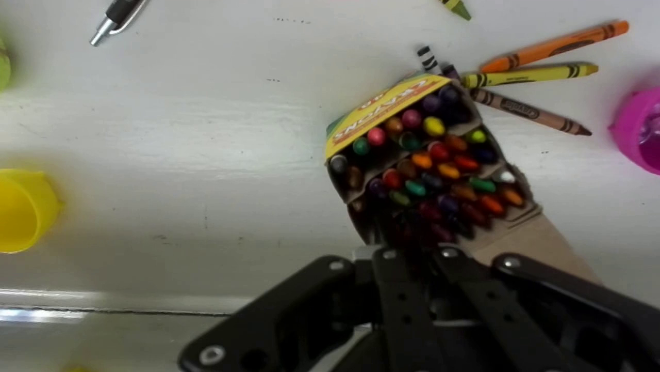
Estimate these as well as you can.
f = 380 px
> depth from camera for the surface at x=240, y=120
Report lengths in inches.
10.6 inches
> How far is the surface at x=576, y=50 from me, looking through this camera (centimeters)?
24.9 centimeters
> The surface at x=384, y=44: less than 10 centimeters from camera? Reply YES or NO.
NO
